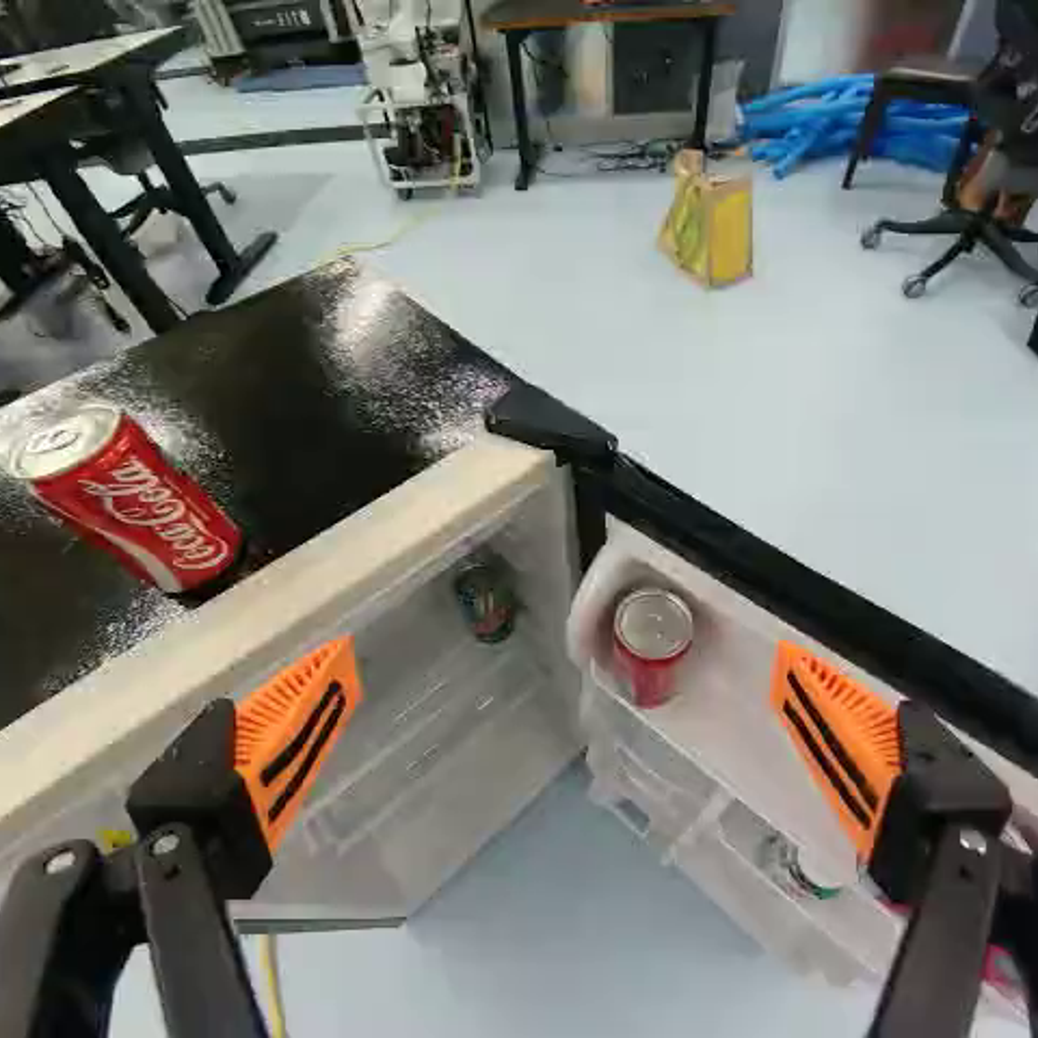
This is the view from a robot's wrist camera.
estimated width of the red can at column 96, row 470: 5.5 centimeters.
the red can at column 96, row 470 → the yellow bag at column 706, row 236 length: 208.4 centimeters.
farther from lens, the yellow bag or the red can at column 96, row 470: The yellow bag.
